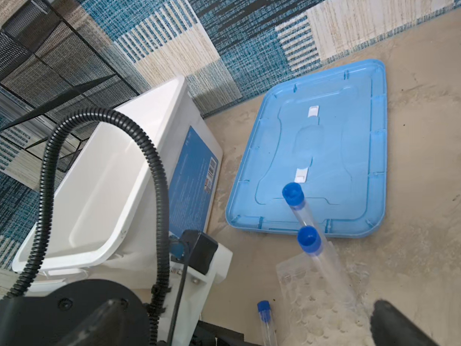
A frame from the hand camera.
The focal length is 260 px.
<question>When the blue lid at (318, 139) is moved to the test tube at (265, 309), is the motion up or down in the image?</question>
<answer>down</answer>
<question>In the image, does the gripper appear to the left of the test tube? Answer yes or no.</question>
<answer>yes</answer>
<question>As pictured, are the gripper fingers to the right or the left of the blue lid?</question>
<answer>left</answer>
